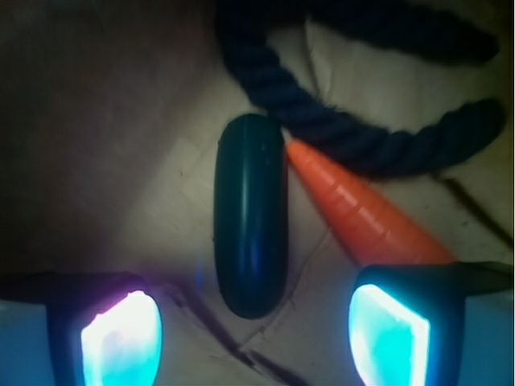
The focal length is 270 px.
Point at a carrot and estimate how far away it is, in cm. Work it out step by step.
Location: (380, 235)
Edges: (340, 240), (378, 194)
Span in pixels = √((378 - 340)² + (240 - 194)²) = 60 px
Actual span ≈ 2.1 cm
Distance = focal length × actual span / span in pixels = 270 × 2.1 / 60 = 9.4 cm
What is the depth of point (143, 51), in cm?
8.4
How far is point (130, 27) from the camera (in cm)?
7.6
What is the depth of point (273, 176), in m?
0.091
